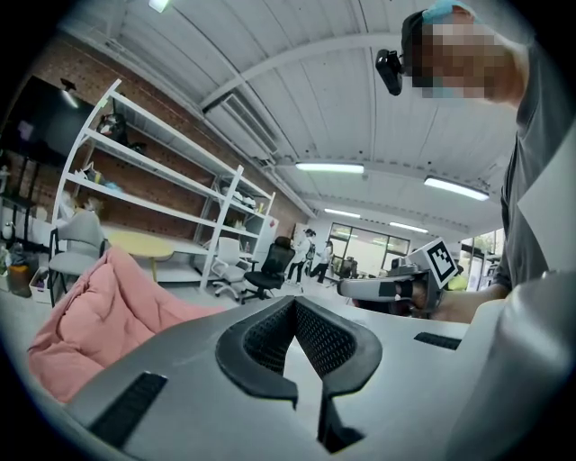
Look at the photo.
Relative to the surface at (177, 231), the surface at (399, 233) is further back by 291 cm.
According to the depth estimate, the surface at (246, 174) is 283 cm from the camera.
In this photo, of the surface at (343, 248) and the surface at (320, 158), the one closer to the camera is the surface at (320, 158).
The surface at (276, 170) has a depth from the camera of 349 cm.
